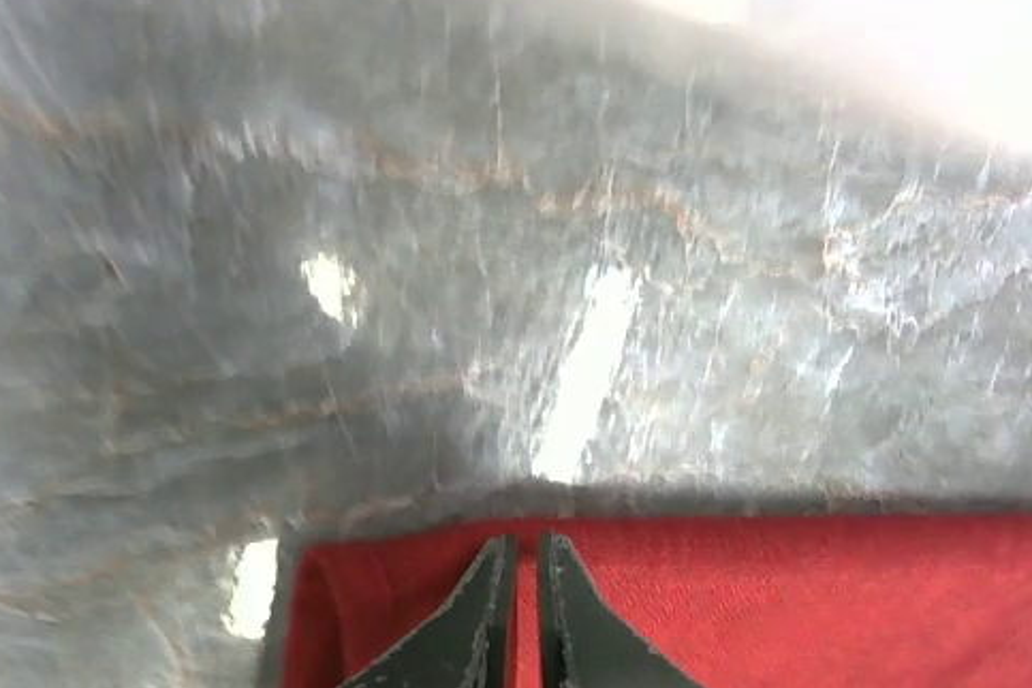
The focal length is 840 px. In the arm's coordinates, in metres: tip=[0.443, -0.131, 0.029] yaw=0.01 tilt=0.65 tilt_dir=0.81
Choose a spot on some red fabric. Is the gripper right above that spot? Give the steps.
Red fabric: pixel (825, 614)
Where the gripper would land: (487, 518)
Gap right in the image ~ 0.097 m
Gap up in the image ~ -0.056 m
Image right, in the arm's axes = (cos(yaw), sin(yaw)) = (cos(0.01), sin(0.01)) = (1.000, 0.010)
Image up, in the arm's axes = (-sin(yaw), cos(yaw)) = (-0.010, 1.000)
Move = gap right * image right + gap up * image up = 0.097 * (1.000, 0.010) + (-0.056) * (-0.010, 1.000) = (0.098, -0.055) m
Target = tip + move = (0.443, -0.131) + (0.098, -0.055) = (0.541, -0.186) m
Distance to move = sqrt(0.098**2 + (-0.055)**2) = 0.112 m
Lined up (within 0.02 m)? 0.112 >= 0.02, so no
